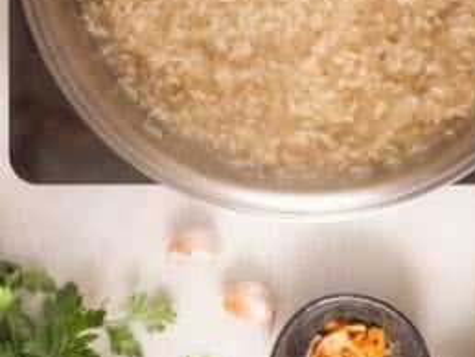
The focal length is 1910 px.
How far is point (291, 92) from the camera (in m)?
0.89
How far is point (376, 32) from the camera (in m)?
0.89
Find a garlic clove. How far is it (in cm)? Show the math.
Pixel: (249, 302)
Opposite edges: (223, 293), (273, 313)
Span in pixels = sqrt((273 - 223)^2 + (313 - 293)^2) = 54 px
Actual span ≈ 2.6 cm
Depth = focal length * actual span / span in pixels = 1910 * 2.6 / 54 = 92.0 cm
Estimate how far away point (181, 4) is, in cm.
88.8
